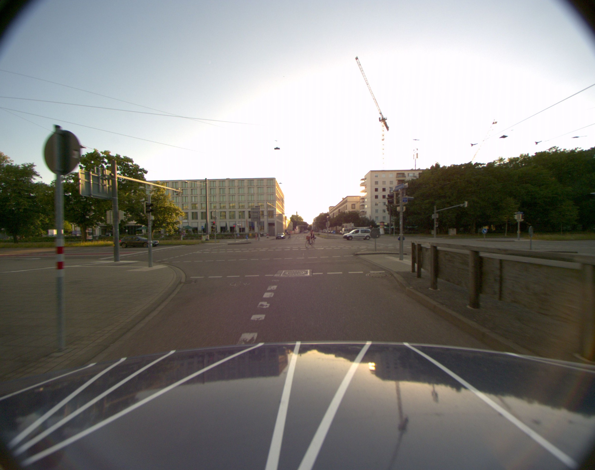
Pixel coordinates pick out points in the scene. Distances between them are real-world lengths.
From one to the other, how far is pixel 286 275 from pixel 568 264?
1241cm

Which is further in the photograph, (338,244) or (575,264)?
(338,244)

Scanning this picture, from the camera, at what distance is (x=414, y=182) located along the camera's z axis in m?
48.2

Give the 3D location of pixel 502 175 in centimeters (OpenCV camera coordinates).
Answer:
(3979, -1213, 4080)

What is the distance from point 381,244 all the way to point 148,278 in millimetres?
19377

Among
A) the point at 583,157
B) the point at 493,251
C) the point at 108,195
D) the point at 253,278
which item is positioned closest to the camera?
the point at 253,278

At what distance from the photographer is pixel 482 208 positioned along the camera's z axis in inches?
1854

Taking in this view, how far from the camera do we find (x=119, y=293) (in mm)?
5811

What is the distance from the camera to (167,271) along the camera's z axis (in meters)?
9.88

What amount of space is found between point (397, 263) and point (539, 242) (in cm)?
2512

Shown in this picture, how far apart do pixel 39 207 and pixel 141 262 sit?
53282mm

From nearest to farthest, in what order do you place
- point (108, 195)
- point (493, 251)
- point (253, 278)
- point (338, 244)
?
1. point (253, 278)
2. point (108, 195)
3. point (493, 251)
4. point (338, 244)

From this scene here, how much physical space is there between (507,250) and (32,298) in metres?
22.8

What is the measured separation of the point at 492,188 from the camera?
4070cm

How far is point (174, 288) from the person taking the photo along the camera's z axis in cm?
647

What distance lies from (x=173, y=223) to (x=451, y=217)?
5461cm

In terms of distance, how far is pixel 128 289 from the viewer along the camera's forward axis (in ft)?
21.0

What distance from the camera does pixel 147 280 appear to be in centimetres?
764

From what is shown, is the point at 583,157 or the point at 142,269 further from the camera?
the point at 583,157

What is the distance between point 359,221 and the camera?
7464cm

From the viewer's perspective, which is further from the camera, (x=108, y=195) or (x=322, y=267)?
(x=108, y=195)

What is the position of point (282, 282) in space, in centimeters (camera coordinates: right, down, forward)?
(-55, 149, 698)

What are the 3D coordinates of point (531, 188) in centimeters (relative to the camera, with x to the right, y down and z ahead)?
(4545, -940, 4075)
